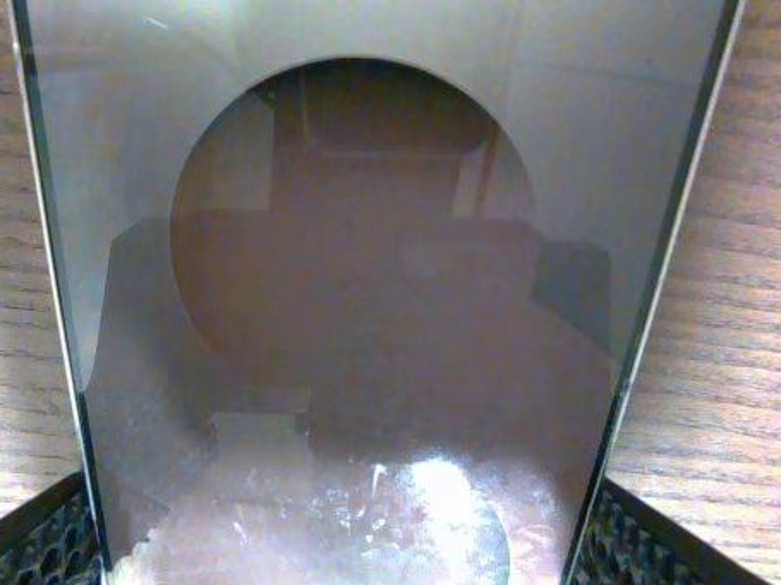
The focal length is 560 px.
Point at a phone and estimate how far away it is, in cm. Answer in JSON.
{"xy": [364, 182], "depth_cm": 7.6}
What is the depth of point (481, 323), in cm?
8.3
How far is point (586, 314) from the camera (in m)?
0.083
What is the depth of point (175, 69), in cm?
7.0
